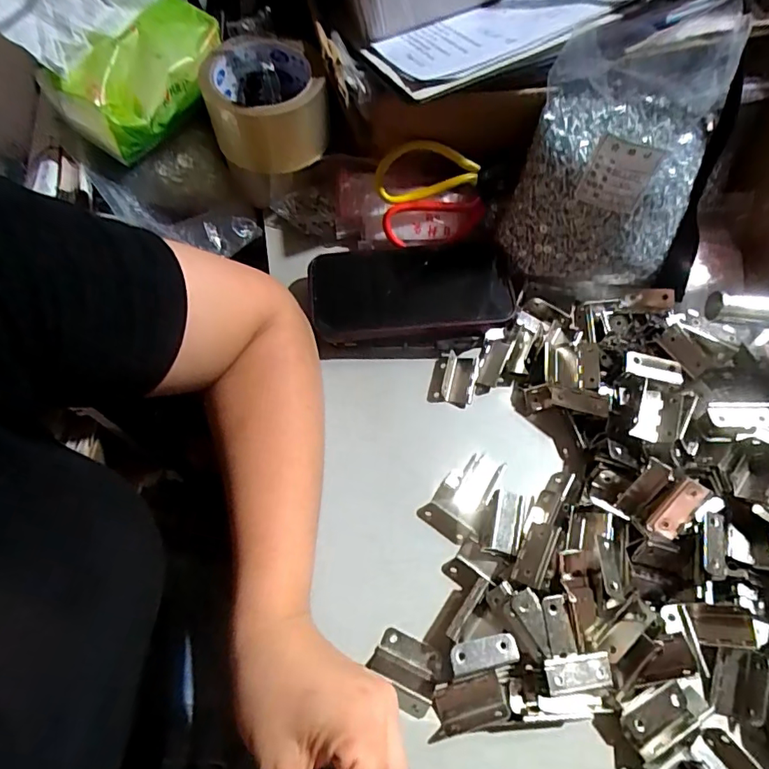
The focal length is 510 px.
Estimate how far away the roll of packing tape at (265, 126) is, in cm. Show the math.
Edges: (265, 37), (265, 175)
Physical span ≈ 11.2 cm
Span in pixels = 175 - 37 = 138 px
Distance from the camera = focal length × physical span / span in pixels = 510 × 11.2 / 138 = 41.4 cm
